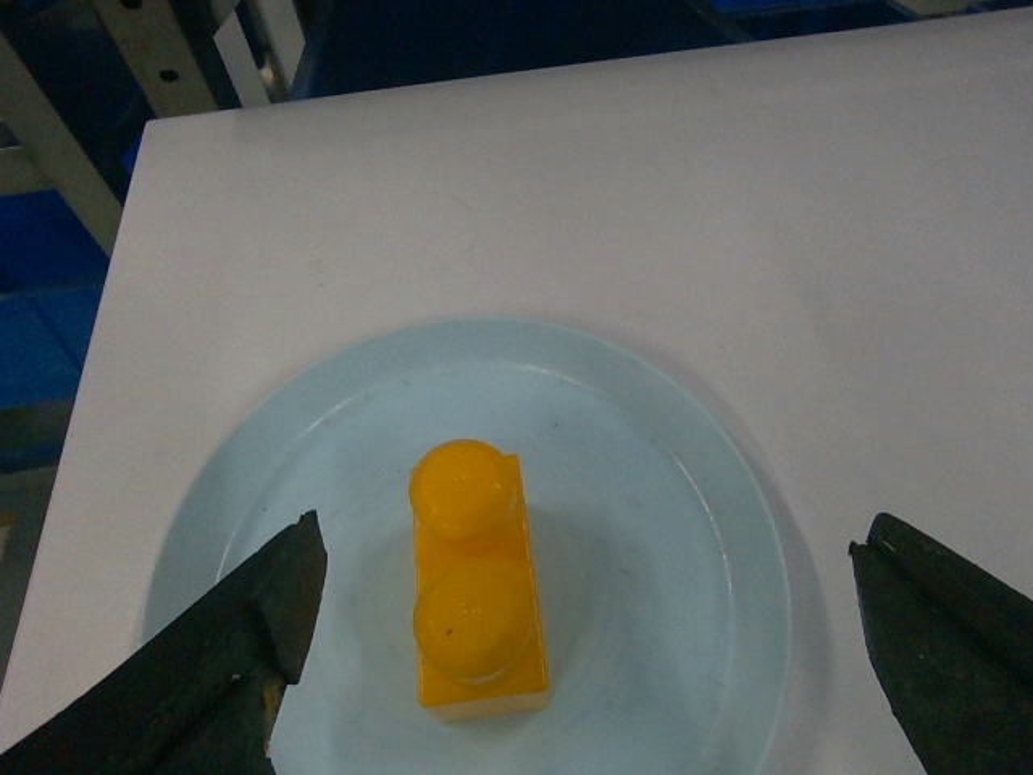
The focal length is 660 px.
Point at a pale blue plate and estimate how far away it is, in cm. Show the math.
Location: (660, 470)
Edge pixels: (163, 547), (780, 547)
Size in the image = 780 - 163 = 617 px
Physical size ≈ 18.4 cm
Depth = focal length · physical size / size in the image = 660 · 18.4 / 617 = 19.7 cm
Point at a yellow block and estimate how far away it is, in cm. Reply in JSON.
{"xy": [472, 585], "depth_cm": 14.4}
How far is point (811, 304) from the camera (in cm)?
26.3
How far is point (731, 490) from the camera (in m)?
0.207
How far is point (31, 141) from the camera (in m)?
0.446
